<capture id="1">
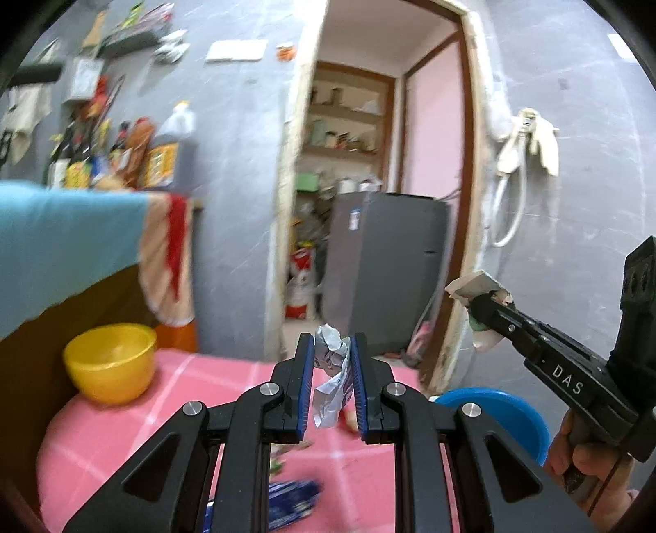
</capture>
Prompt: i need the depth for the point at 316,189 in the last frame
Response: Approx. 174.4 centimeters.

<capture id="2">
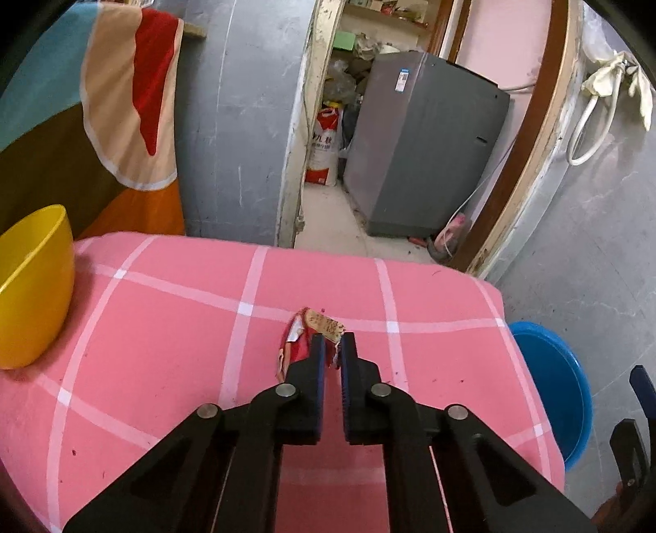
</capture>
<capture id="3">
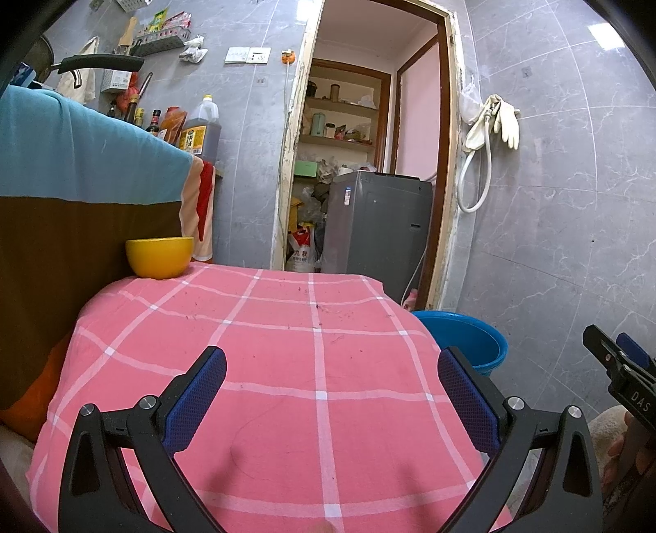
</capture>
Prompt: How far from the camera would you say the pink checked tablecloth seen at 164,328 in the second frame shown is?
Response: Approx. 13.2 centimeters.

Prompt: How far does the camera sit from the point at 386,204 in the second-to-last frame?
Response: Approx. 101.9 centimeters.

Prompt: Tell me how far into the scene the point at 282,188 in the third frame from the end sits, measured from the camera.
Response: Approx. 65.9 centimeters.

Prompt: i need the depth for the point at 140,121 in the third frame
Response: Approx. 57.2 centimeters.

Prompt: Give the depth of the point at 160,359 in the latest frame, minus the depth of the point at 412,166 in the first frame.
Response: -142.4 centimeters.

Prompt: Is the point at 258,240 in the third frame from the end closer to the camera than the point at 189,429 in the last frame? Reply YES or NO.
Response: NO.

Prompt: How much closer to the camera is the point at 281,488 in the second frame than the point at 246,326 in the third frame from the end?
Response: 64.0 centimeters.

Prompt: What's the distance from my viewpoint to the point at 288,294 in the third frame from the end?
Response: Approx. 165.2 centimeters.

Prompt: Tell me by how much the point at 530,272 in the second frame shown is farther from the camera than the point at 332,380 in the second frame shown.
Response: Approx. 55.2 centimeters.

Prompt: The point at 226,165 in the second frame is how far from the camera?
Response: Approx. 48.1 centimeters.

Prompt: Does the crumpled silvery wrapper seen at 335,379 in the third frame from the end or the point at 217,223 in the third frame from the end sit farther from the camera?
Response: The point at 217,223 in the third frame from the end.

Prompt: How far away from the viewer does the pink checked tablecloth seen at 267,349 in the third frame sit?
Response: Approx. 23.5 centimeters.

